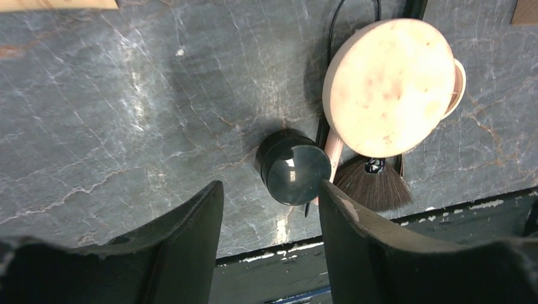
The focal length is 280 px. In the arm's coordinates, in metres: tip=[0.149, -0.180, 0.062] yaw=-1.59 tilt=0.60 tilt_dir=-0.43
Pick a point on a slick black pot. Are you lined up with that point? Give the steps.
Slick black pot: pixel (294, 166)
Where the gripper would land if lowered vertically: (250, 154)
Gap right in the picture ≈ 0.021 m
Gap up in the picture ≈ 0.001 m
Picture right, in the arm's axes = (cos(yaw), sin(yaw)) = (cos(-1.59), sin(-1.59)) = (-0.019, -1.000)
Picture up, in the arm's axes = (-sin(yaw), cos(yaw)) = (1.000, -0.019)
Move = gap right × picture right + gap up × picture up = 0.021 × (-0.019, -1.000) + 0.001 × (1.000, -0.019) = (0.001, -0.021) m
Goal = tip + move = (0.149, -0.180) + (0.001, -0.021) = (0.150, -0.201) m
Distance to move = √(0.001² + (-0.021)²) = 0.021 m
Lined up (within 0.02 m)? 0.021 ≥ 0.02, so no
